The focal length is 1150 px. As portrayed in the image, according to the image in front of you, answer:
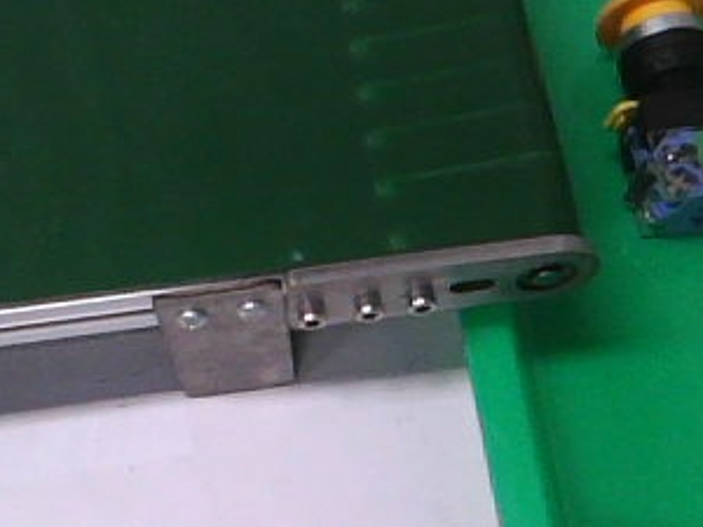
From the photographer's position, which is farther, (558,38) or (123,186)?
(558,38)

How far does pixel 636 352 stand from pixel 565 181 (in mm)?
72

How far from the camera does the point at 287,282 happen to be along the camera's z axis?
0.944ft

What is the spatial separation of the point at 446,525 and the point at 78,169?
5.63 inches

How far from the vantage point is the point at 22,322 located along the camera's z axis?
11.33 inches

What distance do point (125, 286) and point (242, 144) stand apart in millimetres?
51

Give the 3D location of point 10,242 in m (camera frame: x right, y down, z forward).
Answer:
(-0.087, -0.005, 0.292)

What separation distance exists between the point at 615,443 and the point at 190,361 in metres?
0.12

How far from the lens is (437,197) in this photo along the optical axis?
0.30 meters

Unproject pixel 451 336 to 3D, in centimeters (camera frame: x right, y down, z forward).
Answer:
(3.1, 2.2, 35.5)

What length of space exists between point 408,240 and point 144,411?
0.10 metres

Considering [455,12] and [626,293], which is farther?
[626,293]

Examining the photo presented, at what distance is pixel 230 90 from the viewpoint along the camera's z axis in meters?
0.32

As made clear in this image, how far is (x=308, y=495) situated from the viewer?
1.092ft

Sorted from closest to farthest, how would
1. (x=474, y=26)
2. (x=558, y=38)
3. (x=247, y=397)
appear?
(x=474, y=26) → (x=247, y=397) → (x=558, y=38)

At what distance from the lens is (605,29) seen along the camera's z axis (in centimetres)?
38.5

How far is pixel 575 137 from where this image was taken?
388 millimetres

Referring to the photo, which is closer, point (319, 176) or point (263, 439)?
point (319, 176)

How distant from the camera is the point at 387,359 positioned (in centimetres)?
35.2

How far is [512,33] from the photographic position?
32.6cm

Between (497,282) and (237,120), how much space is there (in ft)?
0.27

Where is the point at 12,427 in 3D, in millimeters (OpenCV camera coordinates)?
(-101, 49, 340)

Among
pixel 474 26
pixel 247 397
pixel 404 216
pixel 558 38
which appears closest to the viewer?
pixel 404 216
